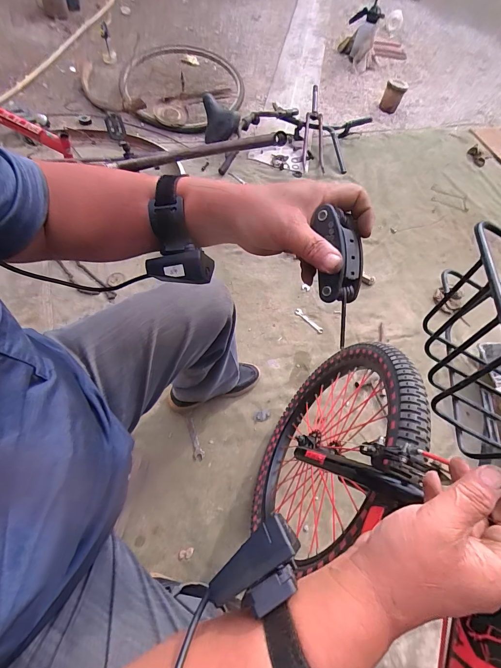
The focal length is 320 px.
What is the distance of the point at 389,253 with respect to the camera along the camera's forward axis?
130.8 cm

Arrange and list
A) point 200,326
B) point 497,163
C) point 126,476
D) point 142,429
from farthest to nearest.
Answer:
point 497,163 → point 142,429 → point 200,326 → point 126,476

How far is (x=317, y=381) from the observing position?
0.808 meters

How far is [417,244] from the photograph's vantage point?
134.4 centimetres

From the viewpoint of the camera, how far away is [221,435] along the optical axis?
0.876m

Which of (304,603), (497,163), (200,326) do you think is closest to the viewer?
(304,603)

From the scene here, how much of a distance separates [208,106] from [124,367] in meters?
1.471

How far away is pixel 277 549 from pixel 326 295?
206 millimetres

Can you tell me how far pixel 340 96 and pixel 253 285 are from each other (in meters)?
1.493

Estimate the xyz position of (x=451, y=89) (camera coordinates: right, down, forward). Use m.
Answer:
(1.154, -1.398, 1.823)

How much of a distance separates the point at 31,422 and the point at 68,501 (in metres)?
0.079

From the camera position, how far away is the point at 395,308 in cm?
118.4

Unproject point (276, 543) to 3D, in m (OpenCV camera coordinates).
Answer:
(0.019, 0.153, 0.232)

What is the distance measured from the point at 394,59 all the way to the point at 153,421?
7.959 ft

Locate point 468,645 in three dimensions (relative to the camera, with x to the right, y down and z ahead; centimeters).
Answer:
(22.0, 31.3, 32.0)

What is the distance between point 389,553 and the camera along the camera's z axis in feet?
0.689

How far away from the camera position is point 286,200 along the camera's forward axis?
11.24 inches

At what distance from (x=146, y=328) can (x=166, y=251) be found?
17.0 cm

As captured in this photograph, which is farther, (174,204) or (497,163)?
(497,163)

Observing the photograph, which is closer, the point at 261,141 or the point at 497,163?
the point at 261,141

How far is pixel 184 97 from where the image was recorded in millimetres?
1550

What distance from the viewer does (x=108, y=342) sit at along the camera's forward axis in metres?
0.465
